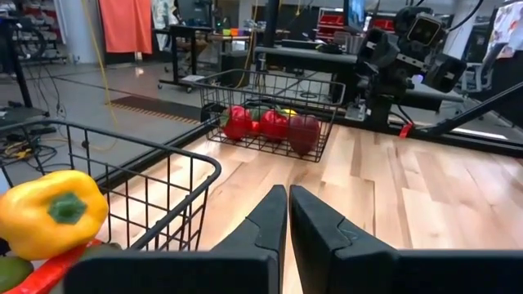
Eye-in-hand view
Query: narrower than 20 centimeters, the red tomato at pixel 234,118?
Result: Yes.
